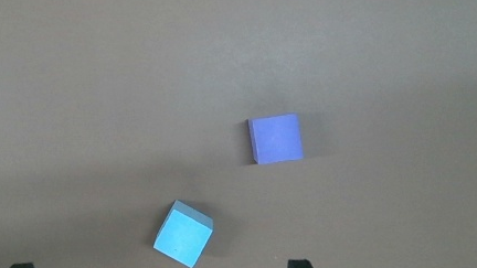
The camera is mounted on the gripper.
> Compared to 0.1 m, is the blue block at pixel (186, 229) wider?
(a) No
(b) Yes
a
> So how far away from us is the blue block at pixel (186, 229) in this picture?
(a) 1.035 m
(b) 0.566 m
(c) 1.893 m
b
